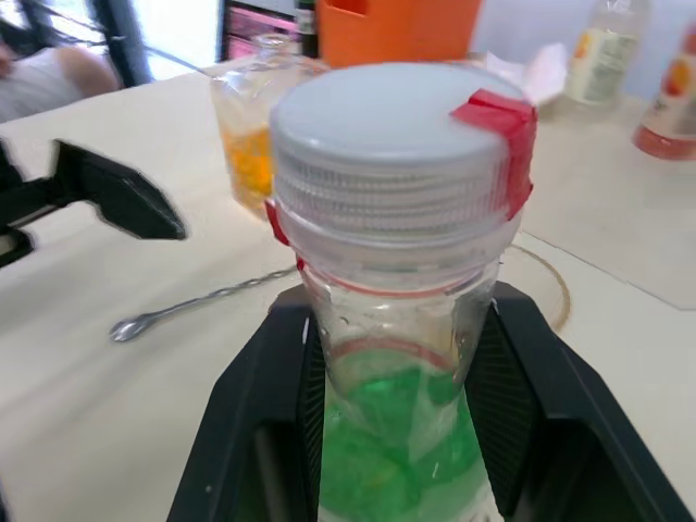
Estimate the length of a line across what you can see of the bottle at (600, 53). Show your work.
Physical size ≈ 6.2 cm
Edges: (577, 44), (628, 64)
Size in pixels = √((628 - 577)² + (64 - 44)²) = 55 px
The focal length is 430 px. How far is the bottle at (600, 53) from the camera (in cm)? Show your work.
Depth = focal length · physical size / size in pixels = 430 · 6.2 / 55 = 48.5 cm
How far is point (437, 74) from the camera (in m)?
0.073
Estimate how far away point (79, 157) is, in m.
0.175
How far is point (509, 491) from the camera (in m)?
0.066
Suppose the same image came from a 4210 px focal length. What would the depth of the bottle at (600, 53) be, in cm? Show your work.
Depth = focal length · physical size / size in pixels = 4210 · 6.2 / 55 = 474.6 cm
